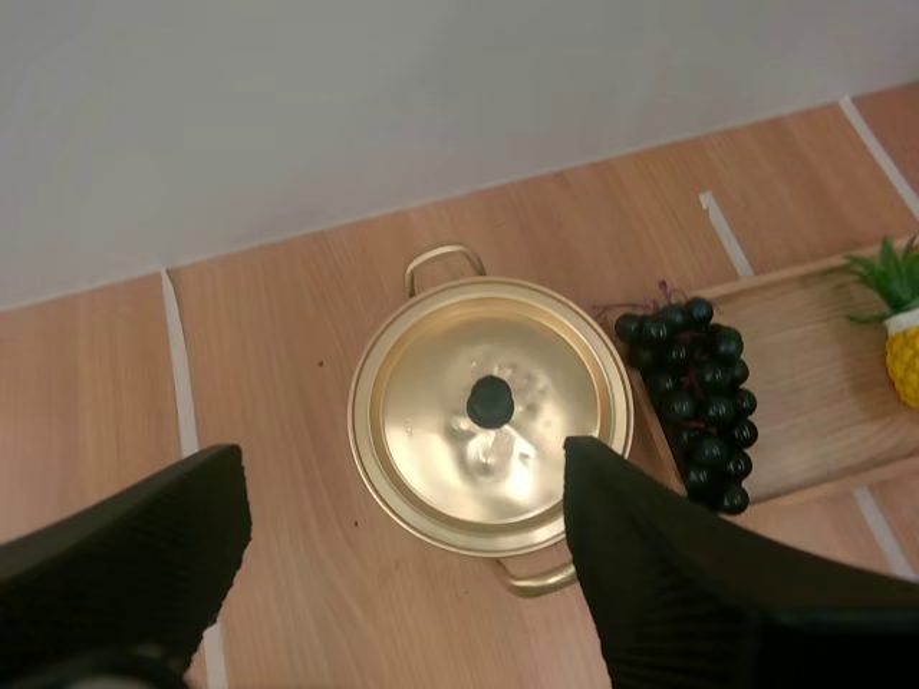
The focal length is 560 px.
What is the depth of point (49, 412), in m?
0.42
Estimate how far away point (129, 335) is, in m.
0.44
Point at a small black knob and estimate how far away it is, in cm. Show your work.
Location: (490, 405)
Opposite edges: (490, 375), (490, 428)
Span in the image = 428 - 375 = 53 px
Actual span ≈ 3.0 cm
Distance from the camera = focal length · actual span / span in the image = 560 · 3.0 / 53 = 31.7 cm
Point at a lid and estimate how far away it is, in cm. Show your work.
Location: (490, 369)
Opposite edges: (401, 523), (570, 303)
Span in the image = √((570 - 401)² + (523 - 303)²) = 277 px
Actual span ≈ 16.9 cm
Distance from the camera = focal length · actual span / span in the image = 560 · 16.9 / 277 = 34.2 cm
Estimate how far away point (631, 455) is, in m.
0.40
